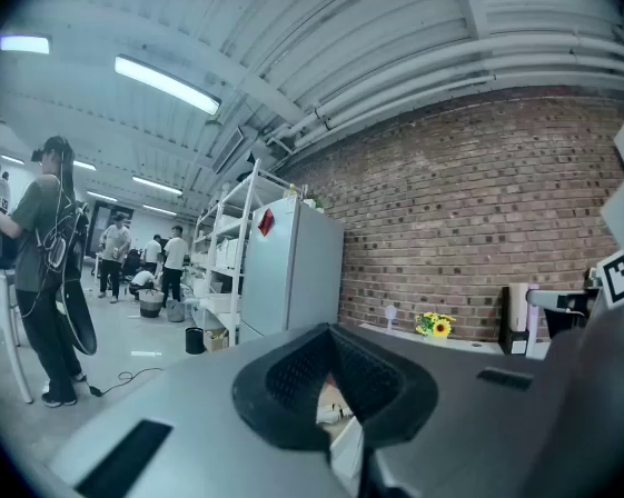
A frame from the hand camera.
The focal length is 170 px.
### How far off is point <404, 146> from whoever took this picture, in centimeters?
It's roughly 112.6 cm from the lens.

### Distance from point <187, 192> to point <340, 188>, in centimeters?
roughly 513.3 cm

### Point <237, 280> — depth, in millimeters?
Estimated at 1266 mm.

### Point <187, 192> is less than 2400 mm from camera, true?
no

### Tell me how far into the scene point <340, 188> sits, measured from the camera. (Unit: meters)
Somewhere near 1.555 m.

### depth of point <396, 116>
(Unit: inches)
47.4 in, roughly.

